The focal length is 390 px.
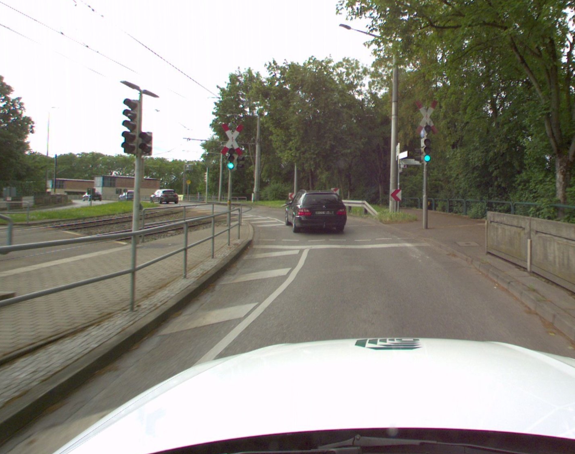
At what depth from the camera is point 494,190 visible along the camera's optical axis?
54.0ft

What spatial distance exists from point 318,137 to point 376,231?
639 inches

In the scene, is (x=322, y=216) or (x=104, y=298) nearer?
(x=104, y=298)

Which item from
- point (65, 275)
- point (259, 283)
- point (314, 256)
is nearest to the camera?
point (259, 283)

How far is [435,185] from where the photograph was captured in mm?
34683

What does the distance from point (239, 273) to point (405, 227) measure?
811 centimetres

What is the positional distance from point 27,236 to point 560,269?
1487cm

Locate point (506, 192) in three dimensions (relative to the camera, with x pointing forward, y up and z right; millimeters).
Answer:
(16305, 1457, 10043)

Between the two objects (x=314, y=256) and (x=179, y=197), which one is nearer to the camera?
(x=314, y=256)

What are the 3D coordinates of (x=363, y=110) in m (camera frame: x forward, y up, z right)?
(36.61, 11.11, 7.38)

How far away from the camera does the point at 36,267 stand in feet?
27.8

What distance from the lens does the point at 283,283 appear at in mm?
6886

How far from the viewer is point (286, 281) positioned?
698 cm

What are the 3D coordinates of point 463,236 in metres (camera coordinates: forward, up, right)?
(10.52, -0.33, 5.04)

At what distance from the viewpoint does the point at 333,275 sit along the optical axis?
23.6 ft

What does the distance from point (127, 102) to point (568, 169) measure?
1330cm

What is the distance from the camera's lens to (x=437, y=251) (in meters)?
9.01

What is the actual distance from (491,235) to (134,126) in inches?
367

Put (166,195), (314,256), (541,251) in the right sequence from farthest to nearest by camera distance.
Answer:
(166,195) > (314,256) > (541,251)

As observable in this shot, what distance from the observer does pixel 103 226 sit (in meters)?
18.3

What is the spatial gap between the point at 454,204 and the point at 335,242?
47.8 feet

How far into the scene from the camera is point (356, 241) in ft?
37.6

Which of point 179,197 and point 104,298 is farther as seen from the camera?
point 179,197
